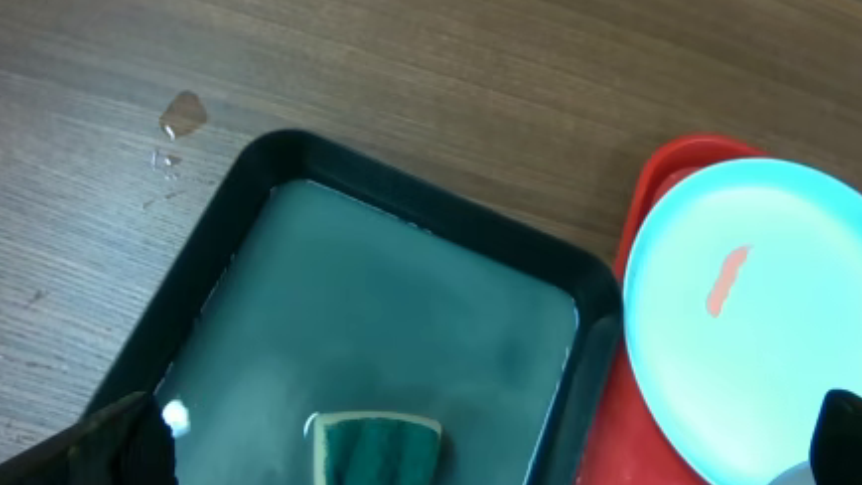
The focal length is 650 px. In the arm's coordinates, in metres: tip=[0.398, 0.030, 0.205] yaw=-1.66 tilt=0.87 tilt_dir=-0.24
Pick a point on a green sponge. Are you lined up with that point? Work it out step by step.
Green sponge: at (376, 446)
Spot straight below the gripper: (410, 453)
Offset right in the picture ≈ -0.014 m
Offset up in the picture ≈ 0.003 m
Picture right, in the arm's axes = (cos(yaw), sin(yaw)) = (cos(-1.66), sin(-1.66)) = (-0.089, -0.996)
Picture up, in the arm's axes = (-sin(yaw), cos(yaw)) = (0.996, -0.089)
Move = offset right · picture right + offset up · picture up = -0.014 · (-0.089, -0.996) + 0.003 · (0.996, -0.089) = (0.004, 0.014) m
Target = tip + move = (0.398, 0.030) + (0.004, 0.014) = (0.402, 0.044) m
Distance to move = √(0.004² + 0.014²) = 0.015 m
Lined up (within 0.02 m)? 0.015 < 0.02, so yes
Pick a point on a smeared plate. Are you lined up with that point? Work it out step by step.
Smeared plate: at (785, 309)
Spot straight below the gripper: (410, 453)
Offset right in the picture ≈ 0.199 m
Offset up in the picture ≈ 0.075 m
Picture right, in the arm's axes = (cos(yaw), sin(yaw)) = (cos(-1.66), sin(-1.66)) = (-0.089, -0.996)
Picture up, in the arm's axes = (-sin(yaw), cos(yaw)) = (0.996, -0.089)
Move = offset right · picture right + offset up · picture up = 0.199 · (-0.089, -0.996) + 0.075 · (0.996, -0.089) = (0.057, -0.205) m
Target = tip + move = (0.398, 0.030) + (0.057, -0.205) = (0.455, -0.175) m
Distance to move = √(0.057² + (-0.205)²) = 0.213 m
Lined up (within 0.02 m)? 0.213 ≥ 0.02, so no
